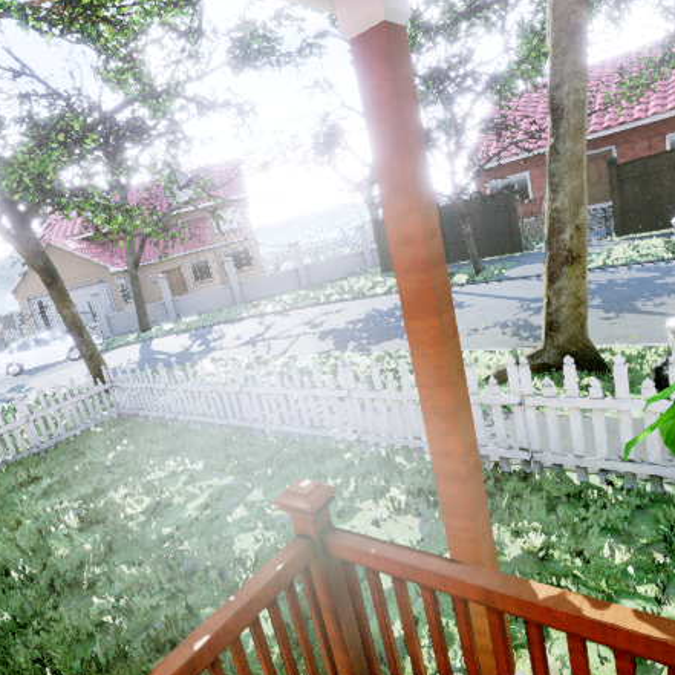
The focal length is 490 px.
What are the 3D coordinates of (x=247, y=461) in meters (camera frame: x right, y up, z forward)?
(-1.21, -1.64, 6.30)

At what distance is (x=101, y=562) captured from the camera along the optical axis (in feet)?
15.3

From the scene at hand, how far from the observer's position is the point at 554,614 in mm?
1200

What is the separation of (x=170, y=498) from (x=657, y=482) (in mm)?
4921

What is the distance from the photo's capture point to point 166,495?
223 inches

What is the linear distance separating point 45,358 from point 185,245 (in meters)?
15.1

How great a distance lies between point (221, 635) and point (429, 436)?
4.28 feet

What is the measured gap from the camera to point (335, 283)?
25671mm

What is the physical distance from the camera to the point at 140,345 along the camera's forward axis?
20549 mm

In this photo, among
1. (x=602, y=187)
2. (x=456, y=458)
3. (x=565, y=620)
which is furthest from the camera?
(x=602, y=187)

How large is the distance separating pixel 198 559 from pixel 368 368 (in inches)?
227

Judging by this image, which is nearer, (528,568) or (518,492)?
(528,568)

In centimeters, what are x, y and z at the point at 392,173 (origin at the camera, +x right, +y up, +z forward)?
(21, 65, 202)

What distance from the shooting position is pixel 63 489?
664cm

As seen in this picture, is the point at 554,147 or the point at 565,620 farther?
the point at 554,147

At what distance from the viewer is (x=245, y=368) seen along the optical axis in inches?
477

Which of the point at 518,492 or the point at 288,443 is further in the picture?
the point at 288,443

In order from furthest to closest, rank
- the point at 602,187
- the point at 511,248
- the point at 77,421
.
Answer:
1. the point at 602,187
2. the point at 511,248
3. the point at 77,421

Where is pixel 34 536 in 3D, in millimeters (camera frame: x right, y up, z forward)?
(-3473, -2282, 5195)

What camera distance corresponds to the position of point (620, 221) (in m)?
17.6

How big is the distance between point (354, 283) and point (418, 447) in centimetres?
1799

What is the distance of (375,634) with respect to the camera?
10.8ft

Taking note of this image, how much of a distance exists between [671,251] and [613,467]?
472 inches
